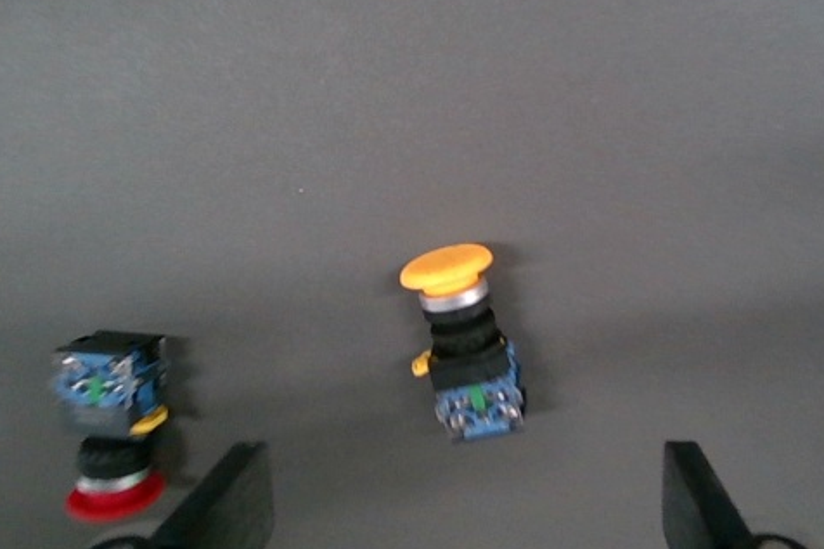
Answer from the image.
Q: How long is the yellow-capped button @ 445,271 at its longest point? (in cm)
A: 3.8 cm
